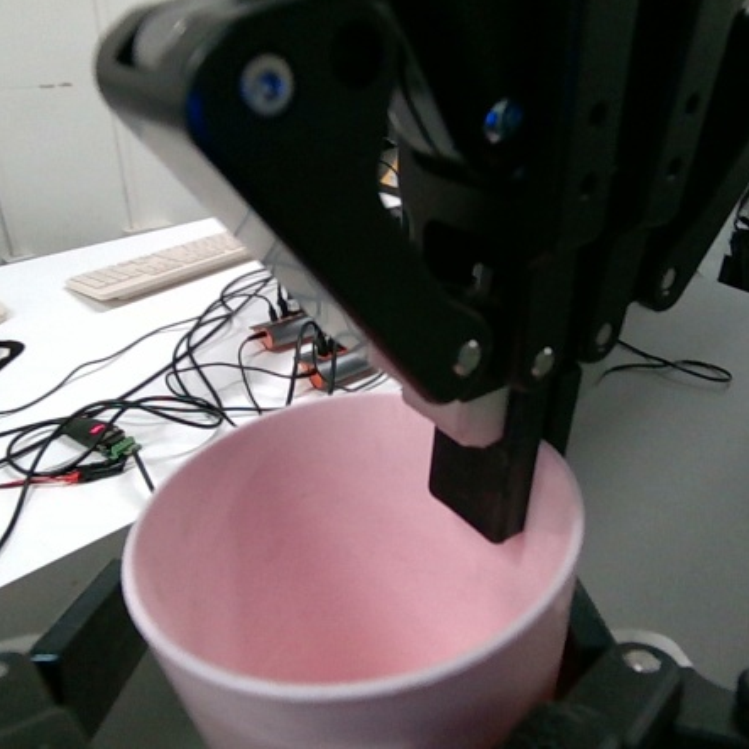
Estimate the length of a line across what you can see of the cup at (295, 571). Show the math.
Real size ~ 8.0 cm
Edges: (122, 571), (575, 571)
Size in the image = 575 - 122 = 453 px
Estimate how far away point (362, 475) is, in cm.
16.8
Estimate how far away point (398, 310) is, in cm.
10.0
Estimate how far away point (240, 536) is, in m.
0.156
